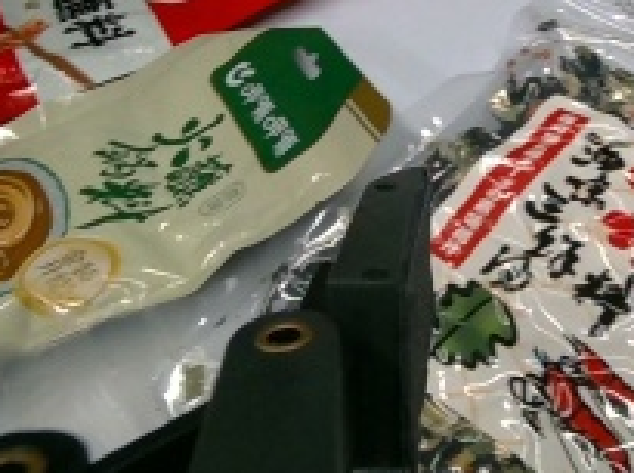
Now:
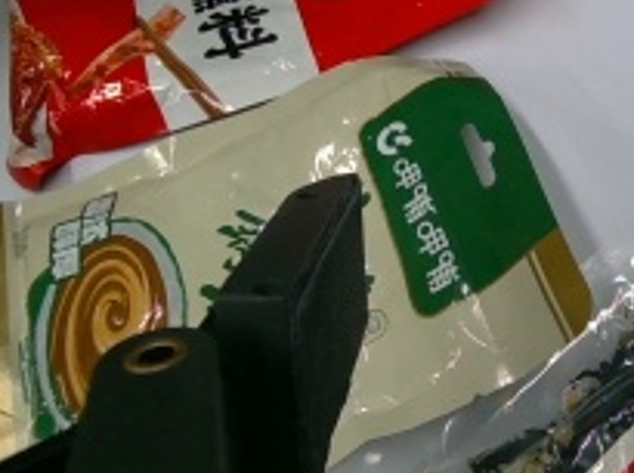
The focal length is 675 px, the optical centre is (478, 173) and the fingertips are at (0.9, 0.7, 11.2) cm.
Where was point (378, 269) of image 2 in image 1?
[233, 157]
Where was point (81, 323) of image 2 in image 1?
out of view
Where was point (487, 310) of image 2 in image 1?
[319, 150]
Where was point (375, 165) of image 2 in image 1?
[226, 94]
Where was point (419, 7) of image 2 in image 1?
out of view
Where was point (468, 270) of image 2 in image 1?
[304, 133]
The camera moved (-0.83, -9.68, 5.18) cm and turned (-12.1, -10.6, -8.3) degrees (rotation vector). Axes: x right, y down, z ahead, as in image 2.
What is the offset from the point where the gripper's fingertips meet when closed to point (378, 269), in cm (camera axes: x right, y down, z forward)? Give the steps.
In image 1: (233, 157)
Lens distortion: small
With the camera's turn undone = (233, 157) rotated by (12.1, 10.6, 8.3) degrees = (376, -10)
Parallax in y = -10 - 269 = -279 px
Pixels from centre = -10 - 173 = -183 px
Depth = (focal length * move down - pixels from centre * move ahead) / parallax = (675 * (-9.68) - (-183) * 5.18) / (-279) = (-6534 - (-947.94)) / (-279) = -5586.06 / (-279) = 20.0 cm
Right of the camera = (x - centre x) * depth / focal length = (378 - 478) * 20.0 / 675 = -3.0 cm
Down from the camera = (y - centre y) * depth / focal length = (269 - 173) * 20.0 / 675 = 2.8 cm
From the fingertips = (right, down, depth) - fingertips = (-3.0, 2.8, 20.0) - (0.9, 0.7, 11.2) = (-3.9, 2.1, 8.8) cm
Between the fingers? no
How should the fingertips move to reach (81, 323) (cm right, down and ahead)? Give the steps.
In image 1: out of view, so can't triangulate
Depth by eye ~ 19.7 cm
Right of the camera = (x - centre x) * depth / focal length = (81 - 478) * 19.7 / 675 = -11.6 cm
Down from the camera = (y - centre y) * depth / focal length = (323 - 173) * 19.7 / 675 = 4.4 cm
From the fingertips = (right, down, depth) - fingertips = (-11.6, 4.4, 19.7) - (0.9, 0.7, 11.2) = (-12.5, 3.7, 8.5) cm
Between the fingers? no
